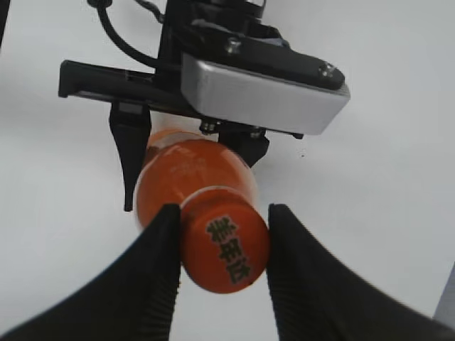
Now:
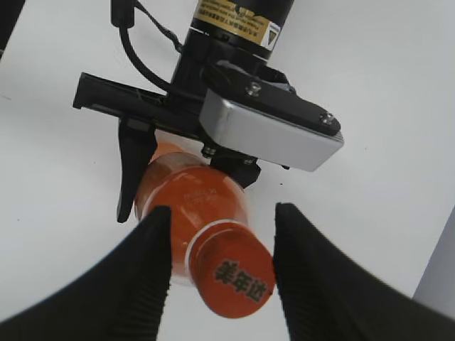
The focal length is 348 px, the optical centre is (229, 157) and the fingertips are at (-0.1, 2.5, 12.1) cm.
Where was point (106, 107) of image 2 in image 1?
[95, 93]
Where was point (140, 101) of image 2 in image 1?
[127, 81]
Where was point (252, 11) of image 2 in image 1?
out of view
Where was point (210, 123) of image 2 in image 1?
[191, 92]
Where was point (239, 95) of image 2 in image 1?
[218, 54]
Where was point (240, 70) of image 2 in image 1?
[220, 28]
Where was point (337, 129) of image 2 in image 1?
[340, 81]
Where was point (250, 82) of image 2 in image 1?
[228, 38]
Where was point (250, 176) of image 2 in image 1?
[258, 150]
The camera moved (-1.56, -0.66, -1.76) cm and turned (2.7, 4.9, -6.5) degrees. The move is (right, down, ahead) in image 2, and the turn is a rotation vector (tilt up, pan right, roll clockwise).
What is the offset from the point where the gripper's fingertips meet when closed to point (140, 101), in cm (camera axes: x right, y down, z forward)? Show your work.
Match in image 1: (127, 81)
Lens distortion: small
With the camera's turn undone = (127, 81) rotated by (-2.7, -4.9, 6.5) degrees = (104, 83)
Disparity in x = 104 - 140 = -36 px
Pixels from centre = 104 - 229 = -125 px
Depth = (focal length * move right - pixels from centre * move ahead) / disparity = (348 * (-1.56) - (-125) * (-1.76)) / (-36) = (-542.88 - 220) / (-36) = -762.88 / (-36) = 21.2 cm
Right of the camera = (x - centre x) * depth / focal length = (140 - 229) * 21.2 / 348 = -5.4 cm
Down from the camera = (y - centre y) * depth / focal length = (101 - 157) * 21.2 / 348 = -3.4 cm
Offset = (right, down, depth) - fingertips = (-5.4, -3.4, 21.2) - (-0.1, 2.5, 12.1) = (-5.3, -5.9, 9.1) cm
Between the fingers? no
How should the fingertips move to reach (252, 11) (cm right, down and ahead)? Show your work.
Match in image 1: out of view, so can't triangulate
Depth ≈ 19.6 cm
Right of the camera = (x - centre x) * depth / focal length = (252 - 229) * 19.6 / 348 = 1.3 cm
Down from the camera = (y - centre y) * depth / focal length = (11 - 157) * 19.6 / 348 = -8.2 cm
Offset = (right, down, depth) - fingertips = (1.3, -8.2, 19.6) - (-0.1, 2.5, 12.1) = (1.4, -10.7, 7.5) cm
Between the fingers? no
